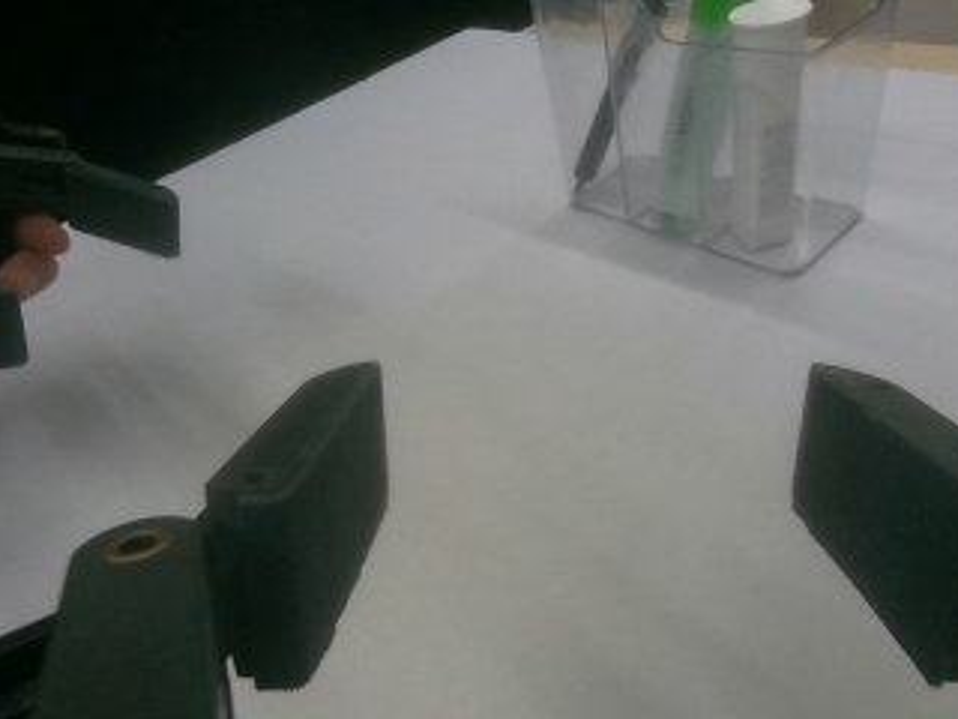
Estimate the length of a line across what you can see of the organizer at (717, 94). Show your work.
Physical size ~ 13.0 cm
Edges: (561, 137), (872, 137)
Size in the image = 872 - 561 = 311 px
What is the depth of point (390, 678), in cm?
17.1
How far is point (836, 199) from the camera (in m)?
0.254
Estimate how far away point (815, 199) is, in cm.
24.1
